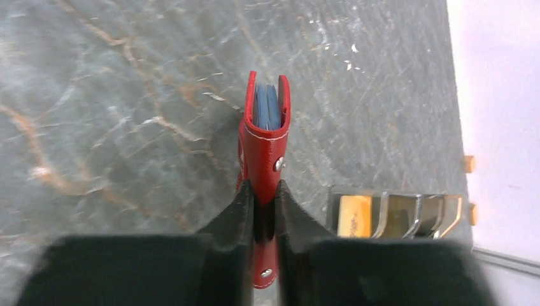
nearer of the spot at pixel (302, 182) and the spot at pixel (208, 14): spot at pixel (208, 14)
the spot at pixel (258, 250) to the spot at pixel (302, 182) straight line (meters): 0.14
far object the spot at pixel (489, 250) vs the spot at pixel (357, 191): spot at pixel (489, 250)
the spot at pixel (258, 250) camera range (meters): 0.13
